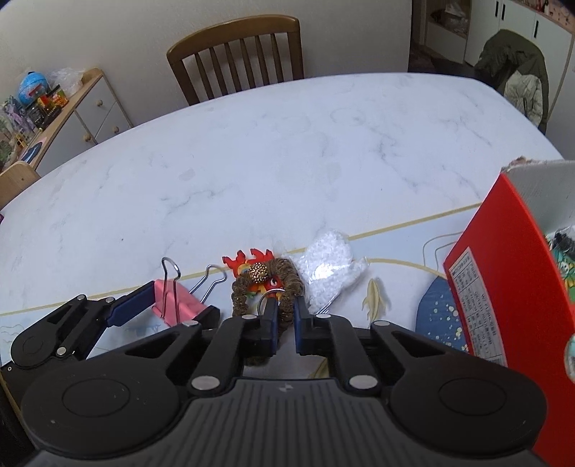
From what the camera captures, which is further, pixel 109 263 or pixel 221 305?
pixel 109 263

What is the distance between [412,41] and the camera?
2058 millimetres

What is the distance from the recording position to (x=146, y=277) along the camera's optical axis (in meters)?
0.228

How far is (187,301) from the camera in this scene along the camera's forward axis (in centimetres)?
18.6

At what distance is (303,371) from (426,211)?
174 millimetres

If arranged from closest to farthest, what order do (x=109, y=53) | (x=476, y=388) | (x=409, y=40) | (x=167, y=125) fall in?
(x=476, y=388) → (x=167, y=125) → (x=109, y=53) → (x=409, y=40)

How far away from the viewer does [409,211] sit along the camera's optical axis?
22.6cm

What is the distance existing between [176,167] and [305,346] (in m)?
0.283

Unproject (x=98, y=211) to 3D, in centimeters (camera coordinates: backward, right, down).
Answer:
(-29.1, -24.6, -3.8)

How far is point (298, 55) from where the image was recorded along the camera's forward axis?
0.750 m

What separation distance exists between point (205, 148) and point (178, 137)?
65mm

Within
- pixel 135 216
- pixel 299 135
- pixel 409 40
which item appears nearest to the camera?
pixel 135 216

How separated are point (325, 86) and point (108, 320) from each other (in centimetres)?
40.0

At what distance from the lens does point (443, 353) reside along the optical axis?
0.065m

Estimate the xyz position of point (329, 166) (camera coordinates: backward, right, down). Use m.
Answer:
(-0.266, 0.046, -0.075)

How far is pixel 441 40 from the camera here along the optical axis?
5.606 ft

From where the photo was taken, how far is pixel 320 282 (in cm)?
18.3

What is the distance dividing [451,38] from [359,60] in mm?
1727

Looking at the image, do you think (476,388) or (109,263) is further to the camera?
(109,263)

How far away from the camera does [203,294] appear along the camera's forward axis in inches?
8.36

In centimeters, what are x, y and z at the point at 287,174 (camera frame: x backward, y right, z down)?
(-26.8, 0.3, -6.7)

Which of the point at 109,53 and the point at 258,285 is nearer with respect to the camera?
the point at 258,285

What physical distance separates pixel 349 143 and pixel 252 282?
0.634 ft
